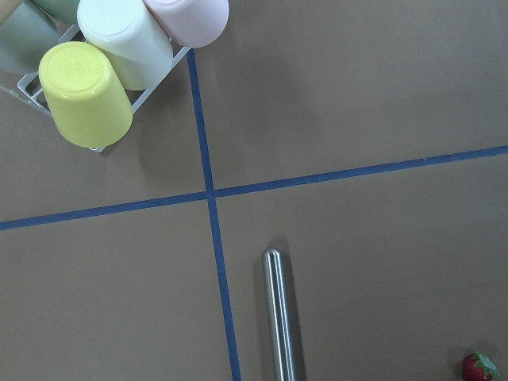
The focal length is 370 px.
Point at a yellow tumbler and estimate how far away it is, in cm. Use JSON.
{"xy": [90, 109], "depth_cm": 31.8}
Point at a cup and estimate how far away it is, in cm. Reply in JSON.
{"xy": [121, 27], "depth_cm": 30.9}
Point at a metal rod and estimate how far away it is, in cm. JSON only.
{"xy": [272, 257], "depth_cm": 42.6}
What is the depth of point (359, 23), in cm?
47.4
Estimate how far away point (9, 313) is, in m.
0.432
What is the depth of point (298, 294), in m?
0.436
